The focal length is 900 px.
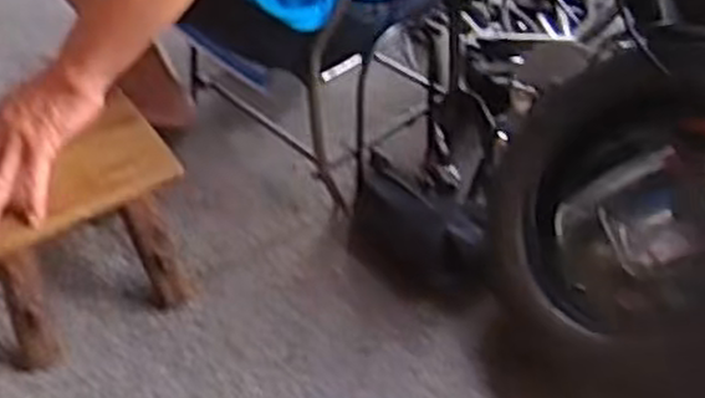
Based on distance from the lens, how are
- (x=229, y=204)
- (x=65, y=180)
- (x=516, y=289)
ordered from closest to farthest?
1. (x=65, y=180)
2. (x=516, y=289)
3. (x=229, y=204)

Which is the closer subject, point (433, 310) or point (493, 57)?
point (433, 310)

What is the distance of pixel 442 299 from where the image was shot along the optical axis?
3.483 feet

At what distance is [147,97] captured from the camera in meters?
1.232

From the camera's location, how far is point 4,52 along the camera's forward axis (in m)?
1.390

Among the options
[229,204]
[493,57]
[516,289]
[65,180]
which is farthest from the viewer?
[493,57]

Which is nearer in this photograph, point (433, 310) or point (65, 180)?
point (65, 180)

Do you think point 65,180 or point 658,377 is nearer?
point 65,180

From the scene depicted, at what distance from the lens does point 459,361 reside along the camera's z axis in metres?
1.025

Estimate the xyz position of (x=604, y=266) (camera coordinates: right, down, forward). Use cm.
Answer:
(30.7, 8.2, 109.8)

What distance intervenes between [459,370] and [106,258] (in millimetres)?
442

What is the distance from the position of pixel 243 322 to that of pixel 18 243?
0.911 feet

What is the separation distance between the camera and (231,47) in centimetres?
107.2

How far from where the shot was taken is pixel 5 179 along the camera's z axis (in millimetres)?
861

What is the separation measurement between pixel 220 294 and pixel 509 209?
0.351 meters

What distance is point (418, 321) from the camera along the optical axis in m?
1.052

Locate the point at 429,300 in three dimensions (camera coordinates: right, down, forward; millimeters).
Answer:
(91, 120, 1069)

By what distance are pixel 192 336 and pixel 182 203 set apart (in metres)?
0.218

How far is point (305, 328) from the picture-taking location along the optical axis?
1.039 meters

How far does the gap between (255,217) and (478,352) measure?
1.095 feet

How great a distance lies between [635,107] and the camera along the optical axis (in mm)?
1155

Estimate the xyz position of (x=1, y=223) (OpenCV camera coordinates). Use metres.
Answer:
(-0.339, 0.023, 0.866)

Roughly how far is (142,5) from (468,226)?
1.674 feet
